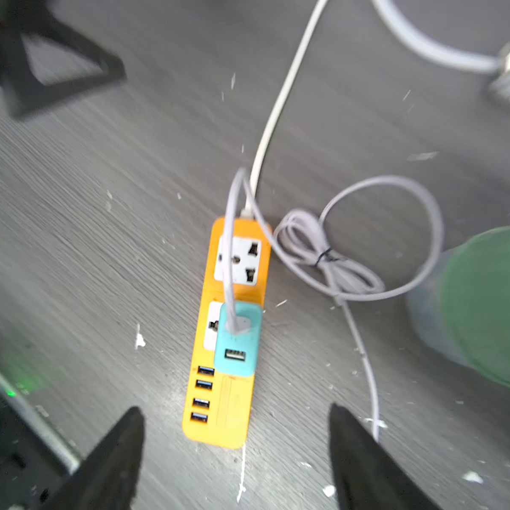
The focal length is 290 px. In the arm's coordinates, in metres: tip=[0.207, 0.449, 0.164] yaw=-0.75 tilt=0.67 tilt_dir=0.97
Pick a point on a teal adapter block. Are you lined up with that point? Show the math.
Teal adapter block: at (237, 347)
Where the gripper would land, going straight down: (264, 358)
Error right in the picture ≈ -0.014 m
Error up in the picture ≈ 0.014 m
Picture right, in the arm's axes = (cos(yaw), sin(yaw)) = (cos(-0.75), sin(-0.75)) = (0.732, -0.682)
Picture up, in the arm's axes = (-sin(yaw), cos(yaw)) = (0.682, 0.732)
Move = error right × picture right + error up × picture up = -0.014 × (0.732, -0.682) + 0.014 × (0.682, 0.732) = (-0.001, 0.020) m
Target = tip + move = (0.207, 0.449) + (-0.001, 0.020) = (0.206, 0.469) m
Length of the move = √((-0.001)² + 0.020²) = 0.02002 m
Lined up (within 0.02 m)? 0.02002 ≥ 0.02, so no
